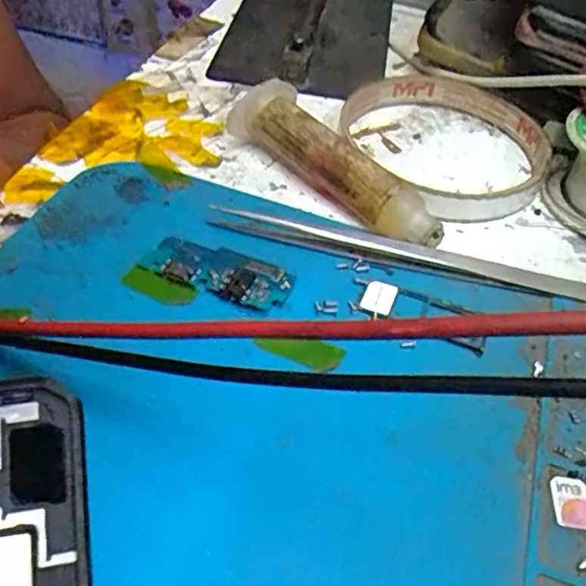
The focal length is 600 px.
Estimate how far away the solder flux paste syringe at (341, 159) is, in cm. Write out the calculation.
Edge pixels: (242, 97), (442, 235)
Actual size ≈ 8.6 cm
Apparent size = √((442 − 242)² + (235 − 97)²) = 243 px
Distance from the camera = focal length × actual size / apparent size = 600 × 8.6 / 243 = 21.2 cm
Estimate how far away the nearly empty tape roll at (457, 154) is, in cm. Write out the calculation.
Edge pixels: (379, 80), (523, 209)
Actual size ≈ 7.7 cm
Apparent size = √((523 − 379)² + (209 − 80)²) = 193 px
Distance from the camera = focal length × actual size / apparent size = 600 × 7.7 / 193 = 23.9 cm
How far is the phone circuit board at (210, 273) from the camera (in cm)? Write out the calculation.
Edge pixels: (149, 253), (287, 300)
Actual size ≈ 4.5 cm
Apparent size = √((287 − 149)² + (300 − 253)²) = 146 px
Distance from the camera = focal length × actual size / apparent size = 600 × 4.5 / 146 = 18.5 cm
